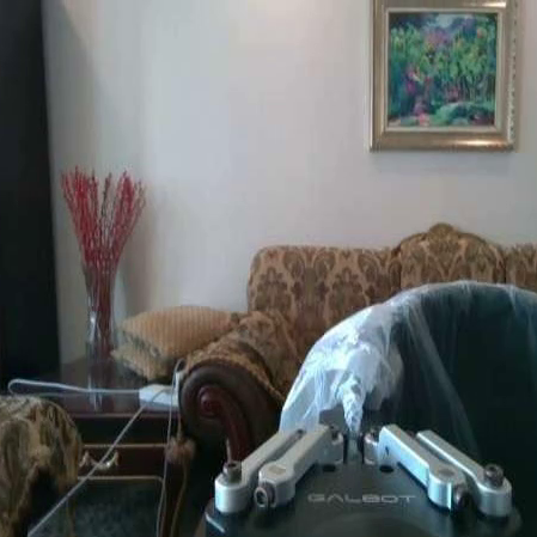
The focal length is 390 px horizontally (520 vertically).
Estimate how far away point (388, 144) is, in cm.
218.9
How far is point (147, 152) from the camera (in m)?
2.208
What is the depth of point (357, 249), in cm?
198.6
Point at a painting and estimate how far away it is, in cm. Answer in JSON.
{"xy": [445, 59], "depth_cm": 216.4}
